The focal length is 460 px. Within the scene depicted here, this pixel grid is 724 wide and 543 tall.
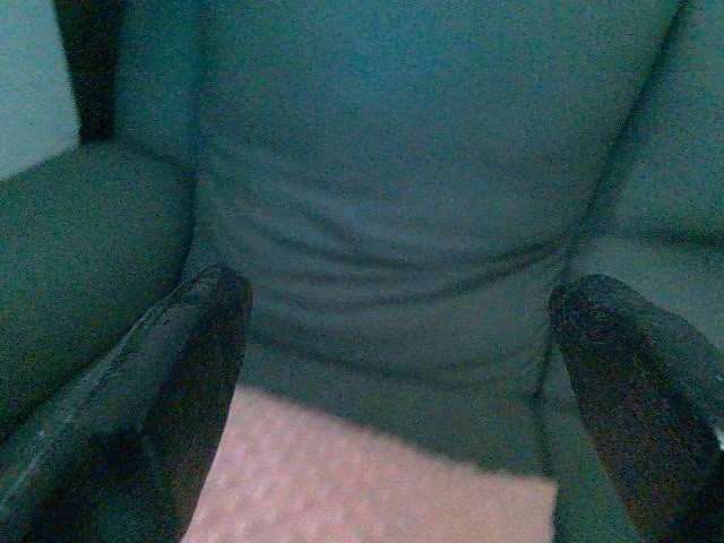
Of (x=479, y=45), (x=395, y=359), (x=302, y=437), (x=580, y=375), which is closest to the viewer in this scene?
(x=580, y=375)

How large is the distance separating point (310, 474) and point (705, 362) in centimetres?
29.7

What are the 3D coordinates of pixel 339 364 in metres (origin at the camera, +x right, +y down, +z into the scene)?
(-0.029, 0.113, 0.523)

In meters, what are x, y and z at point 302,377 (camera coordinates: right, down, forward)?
(-0.069, 0.121, 0.497)

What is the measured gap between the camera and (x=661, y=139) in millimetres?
480

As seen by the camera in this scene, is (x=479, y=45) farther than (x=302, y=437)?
Yes

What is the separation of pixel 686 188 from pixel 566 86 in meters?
0.179

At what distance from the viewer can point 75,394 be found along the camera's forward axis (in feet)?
0.193

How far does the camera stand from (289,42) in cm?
46.5

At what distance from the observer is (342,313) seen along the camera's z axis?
1.675 feet

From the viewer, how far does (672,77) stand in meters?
0.463

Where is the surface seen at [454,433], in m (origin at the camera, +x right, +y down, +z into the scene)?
(0.092, 0.173, 0.468)

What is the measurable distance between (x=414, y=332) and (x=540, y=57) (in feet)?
1.014

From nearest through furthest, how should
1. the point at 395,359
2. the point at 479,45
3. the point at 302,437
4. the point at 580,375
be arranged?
1. the point at 580,375
2. the point at 302,437
3. the point at 479,45
4. the point at 395,359

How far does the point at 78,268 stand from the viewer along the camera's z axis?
1.509 feet

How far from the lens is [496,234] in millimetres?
499

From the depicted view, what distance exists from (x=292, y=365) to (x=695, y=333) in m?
0.468

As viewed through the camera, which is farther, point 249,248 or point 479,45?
point 249,248

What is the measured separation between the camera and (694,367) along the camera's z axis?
65 mm

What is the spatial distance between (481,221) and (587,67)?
181 mm

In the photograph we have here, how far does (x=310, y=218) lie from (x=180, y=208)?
192mm

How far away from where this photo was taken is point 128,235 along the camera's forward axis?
20.17 inches

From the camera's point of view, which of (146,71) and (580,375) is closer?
(580,375)
